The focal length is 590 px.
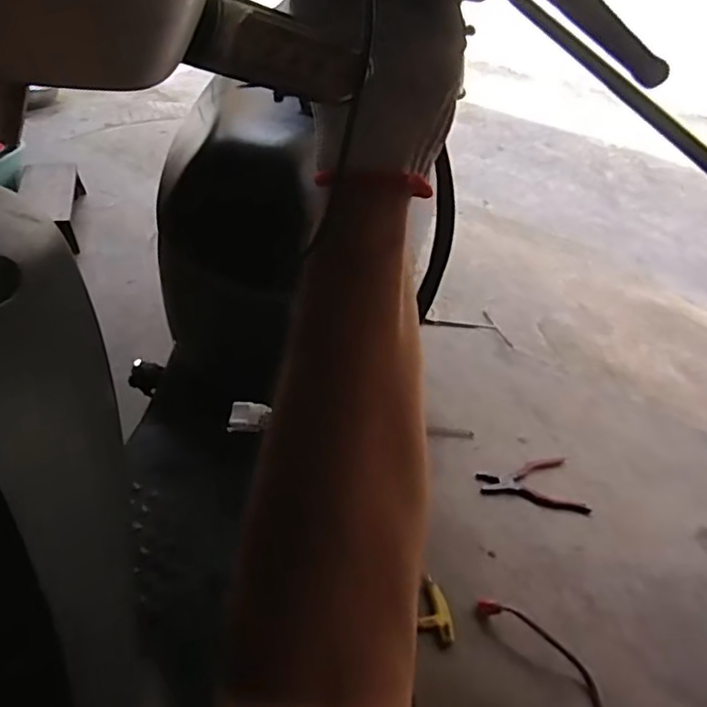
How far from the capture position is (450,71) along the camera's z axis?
0.242 meters

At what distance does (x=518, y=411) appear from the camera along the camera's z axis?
1.410 meters

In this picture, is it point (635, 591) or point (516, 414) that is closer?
point (635, 591)

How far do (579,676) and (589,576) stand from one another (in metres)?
0.184

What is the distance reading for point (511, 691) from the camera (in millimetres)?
989

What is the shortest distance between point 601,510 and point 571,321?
0.722 meters

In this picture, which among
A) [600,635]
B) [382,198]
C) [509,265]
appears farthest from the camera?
[509,265]

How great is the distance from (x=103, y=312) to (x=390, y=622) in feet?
4.554

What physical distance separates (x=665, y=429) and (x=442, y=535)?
712 mm

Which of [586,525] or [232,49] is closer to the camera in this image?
[232,49]

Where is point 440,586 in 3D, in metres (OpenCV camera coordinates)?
(0.128, 0.367, 1.066)

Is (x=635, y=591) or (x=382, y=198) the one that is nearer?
(x=382, y=198)

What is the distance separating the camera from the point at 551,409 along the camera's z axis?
1457 millimetres

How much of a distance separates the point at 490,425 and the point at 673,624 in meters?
0.421

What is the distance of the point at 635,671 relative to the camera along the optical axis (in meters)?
1.070

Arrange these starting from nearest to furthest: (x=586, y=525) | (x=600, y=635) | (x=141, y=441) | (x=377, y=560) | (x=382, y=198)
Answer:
(x=382, y=198)
(x=377, y=560)
(x=141, y=441)
(x=600, y=635)
(x=586, y=525)

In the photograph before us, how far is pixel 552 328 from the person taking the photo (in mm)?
1768

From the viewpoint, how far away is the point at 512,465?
4.228 feet

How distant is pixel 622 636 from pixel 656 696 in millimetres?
80

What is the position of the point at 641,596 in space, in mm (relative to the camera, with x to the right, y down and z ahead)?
(467, 394, 1168)

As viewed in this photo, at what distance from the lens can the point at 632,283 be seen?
7.722ft

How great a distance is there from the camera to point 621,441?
1417mm

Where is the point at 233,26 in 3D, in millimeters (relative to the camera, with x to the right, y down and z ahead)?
(-36, -100, 167)
